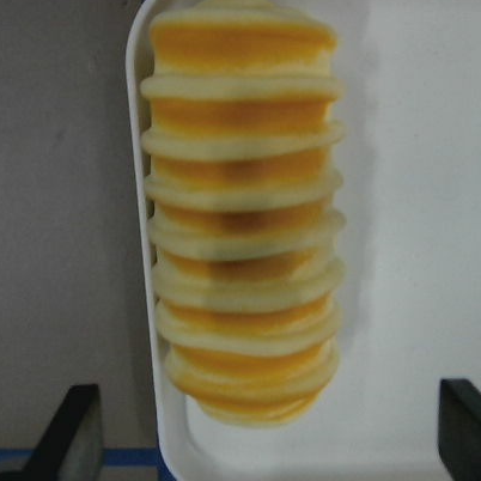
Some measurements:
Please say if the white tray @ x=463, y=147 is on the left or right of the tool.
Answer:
right
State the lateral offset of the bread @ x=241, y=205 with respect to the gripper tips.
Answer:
0.7 centimetres to the left
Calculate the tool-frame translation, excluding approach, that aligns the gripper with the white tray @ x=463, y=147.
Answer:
7.6 centimetres to the right and 6.9 centimetres up
